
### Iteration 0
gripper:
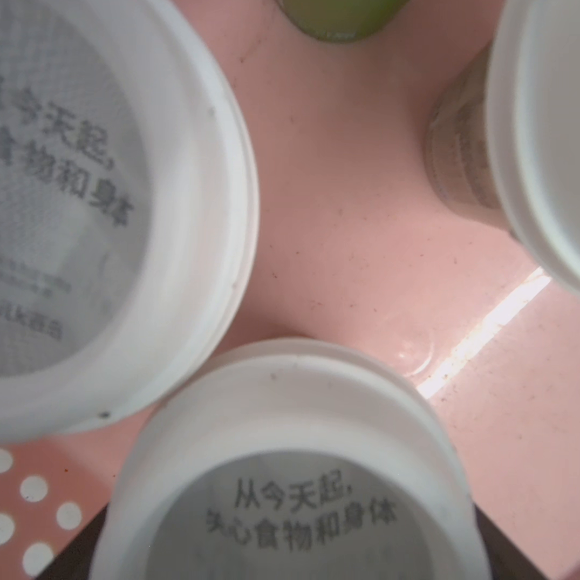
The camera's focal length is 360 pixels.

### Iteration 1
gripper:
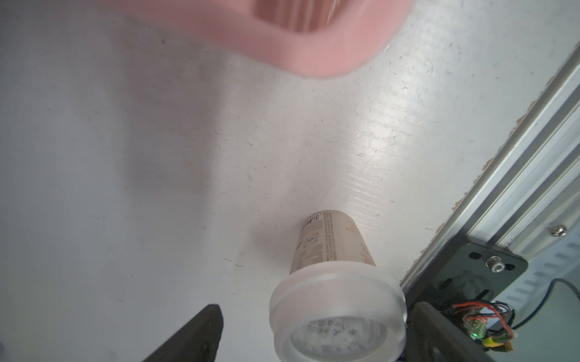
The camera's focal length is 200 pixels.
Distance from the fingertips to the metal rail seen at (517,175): 16.7 cm.
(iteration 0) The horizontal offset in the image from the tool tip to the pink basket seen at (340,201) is 2.6 cm right.
